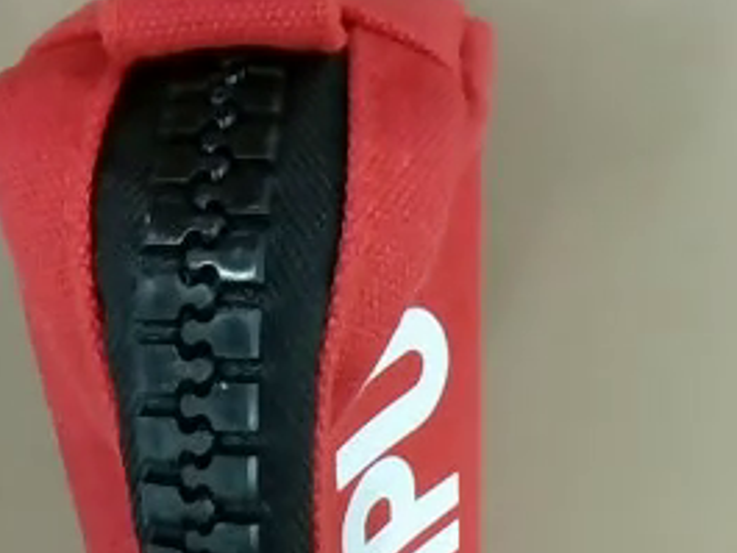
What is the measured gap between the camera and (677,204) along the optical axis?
0.670 feet

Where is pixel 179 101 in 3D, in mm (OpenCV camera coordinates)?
(-22, -21, 115)

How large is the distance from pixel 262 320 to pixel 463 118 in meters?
0.039

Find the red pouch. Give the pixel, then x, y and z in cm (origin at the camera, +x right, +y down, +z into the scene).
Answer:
(273, 365), at (-1.0, 0.9, 10.8)

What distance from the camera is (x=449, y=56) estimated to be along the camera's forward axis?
0.421ft

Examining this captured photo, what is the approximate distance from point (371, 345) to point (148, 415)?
0.088 ft

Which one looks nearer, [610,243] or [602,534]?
[610,243]

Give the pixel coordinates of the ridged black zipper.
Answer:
[229, 504]

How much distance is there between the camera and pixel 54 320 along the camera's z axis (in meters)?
0.118

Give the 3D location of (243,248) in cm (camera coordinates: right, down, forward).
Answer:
(-1.3, -0.3, 10.8)

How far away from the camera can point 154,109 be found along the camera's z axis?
4.54 inches

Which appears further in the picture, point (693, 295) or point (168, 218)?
point (693, 295)

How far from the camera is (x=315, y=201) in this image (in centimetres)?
11.2

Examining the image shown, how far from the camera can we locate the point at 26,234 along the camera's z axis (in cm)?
11.8

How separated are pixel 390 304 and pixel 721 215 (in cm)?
11.6

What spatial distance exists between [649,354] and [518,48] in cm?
7.3

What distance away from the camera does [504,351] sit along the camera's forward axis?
0.213 metres

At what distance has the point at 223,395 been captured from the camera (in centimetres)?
10.8
